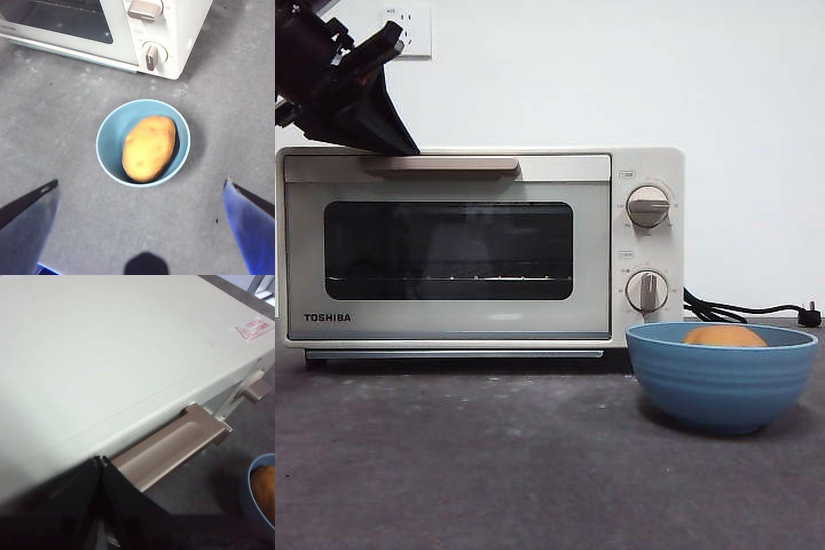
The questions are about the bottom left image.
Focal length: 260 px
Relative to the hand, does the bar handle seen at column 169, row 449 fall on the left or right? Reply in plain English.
Right, no doubt.
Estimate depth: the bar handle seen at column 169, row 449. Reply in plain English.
It's 15.8 cm away.
